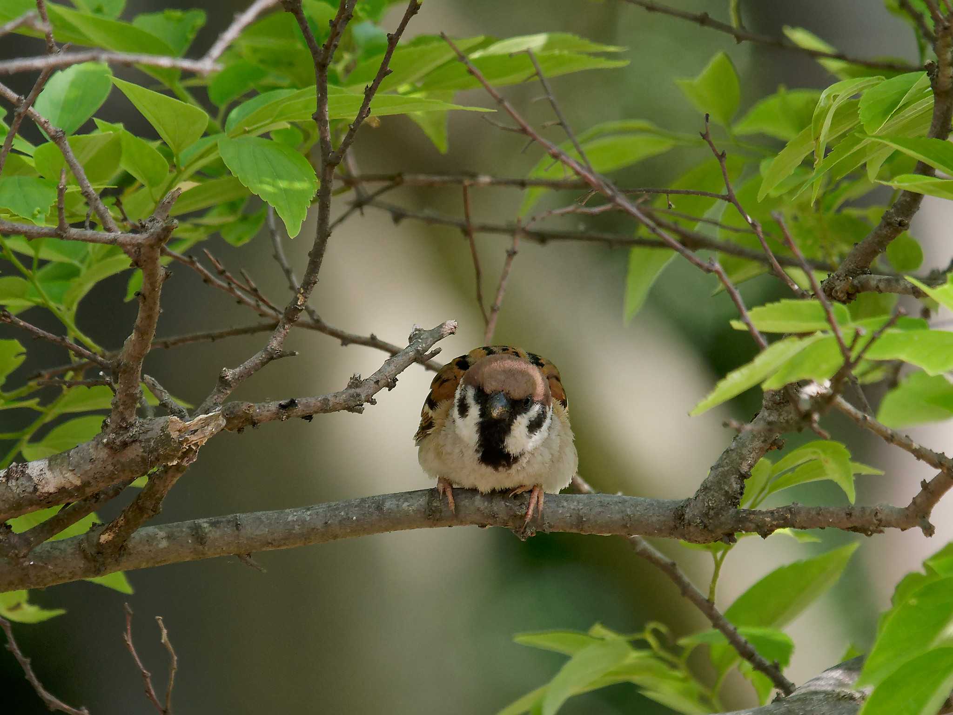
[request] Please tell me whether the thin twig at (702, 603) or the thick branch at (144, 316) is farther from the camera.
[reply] the thin twig
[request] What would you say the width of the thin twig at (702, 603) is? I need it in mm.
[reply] about 6 millimeters
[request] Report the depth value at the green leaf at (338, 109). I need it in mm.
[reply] about 508 millimeters
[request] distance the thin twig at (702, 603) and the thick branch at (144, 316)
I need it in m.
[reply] about 0.295 meters
